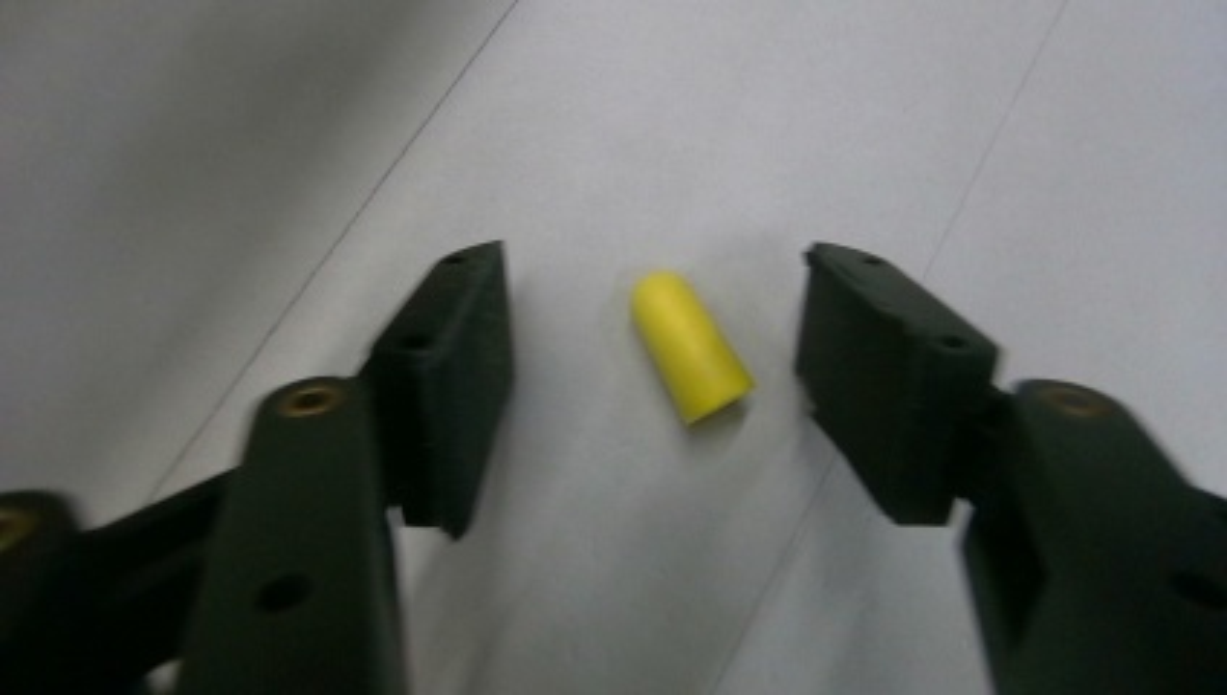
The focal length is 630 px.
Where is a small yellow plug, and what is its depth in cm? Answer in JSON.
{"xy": [693, 348], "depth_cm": 9.7}
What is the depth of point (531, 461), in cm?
10.3
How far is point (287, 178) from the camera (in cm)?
11.1
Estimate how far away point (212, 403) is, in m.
0.10
